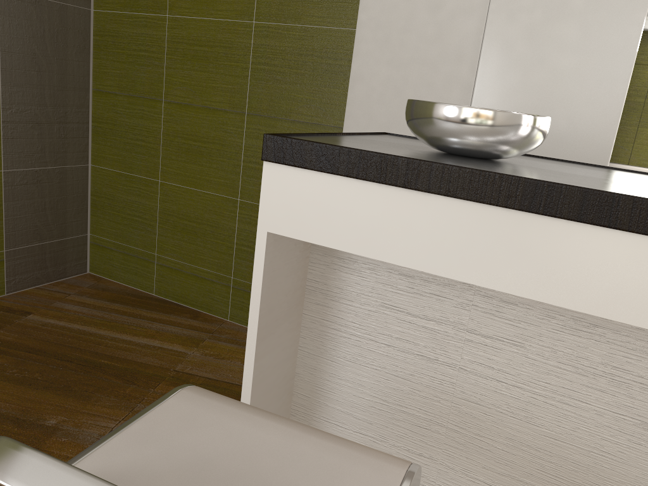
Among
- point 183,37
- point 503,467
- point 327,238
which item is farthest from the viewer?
point 183,37

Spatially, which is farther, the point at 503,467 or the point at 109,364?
the point at 109,364

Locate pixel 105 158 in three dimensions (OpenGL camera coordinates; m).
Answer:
(-1.23, 0.48, -3.17)

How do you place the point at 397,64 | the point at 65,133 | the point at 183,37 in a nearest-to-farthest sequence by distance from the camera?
the point at 397,64
the point at 183,37
the point at 65,133

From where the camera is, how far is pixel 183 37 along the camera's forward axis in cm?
279

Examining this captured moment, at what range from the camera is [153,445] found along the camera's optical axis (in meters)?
0.76

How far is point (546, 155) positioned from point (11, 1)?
8.17ft

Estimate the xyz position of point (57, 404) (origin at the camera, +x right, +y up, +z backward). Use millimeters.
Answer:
(-982, -597, -2072)

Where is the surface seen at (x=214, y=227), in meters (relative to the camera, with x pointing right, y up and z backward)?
(-0.57, 0.08, -2.91)

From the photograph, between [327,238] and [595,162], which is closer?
[327,238]

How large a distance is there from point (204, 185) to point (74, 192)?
2.80ft

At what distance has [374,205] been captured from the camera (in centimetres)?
103

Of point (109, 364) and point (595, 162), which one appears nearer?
point (595, 162)

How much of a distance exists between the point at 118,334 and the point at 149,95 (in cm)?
124

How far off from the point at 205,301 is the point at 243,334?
325mm

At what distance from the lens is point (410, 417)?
51.3 inches

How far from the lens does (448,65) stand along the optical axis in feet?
7.32

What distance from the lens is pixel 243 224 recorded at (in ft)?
9.25

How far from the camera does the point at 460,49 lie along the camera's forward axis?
2.20 m

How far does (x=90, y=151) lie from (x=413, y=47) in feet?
6.44

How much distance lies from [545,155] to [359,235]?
1364 millimetres

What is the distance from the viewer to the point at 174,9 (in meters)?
2.78

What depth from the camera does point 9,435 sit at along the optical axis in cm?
187
